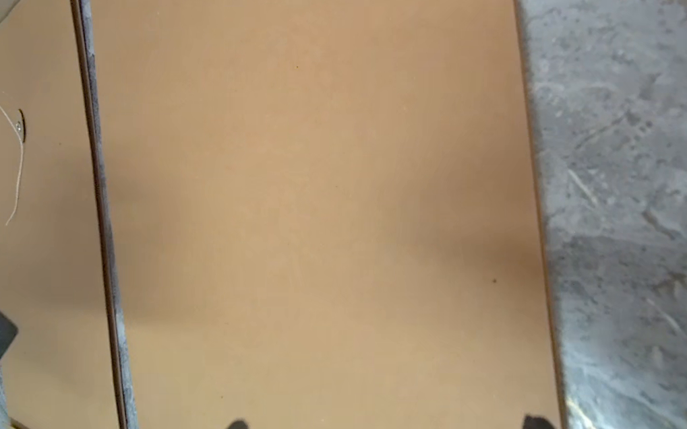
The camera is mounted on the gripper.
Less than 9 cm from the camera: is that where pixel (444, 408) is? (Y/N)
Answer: N
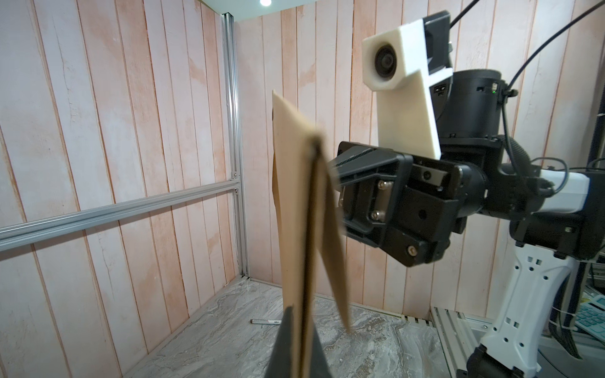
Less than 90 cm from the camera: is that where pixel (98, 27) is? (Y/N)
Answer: Y
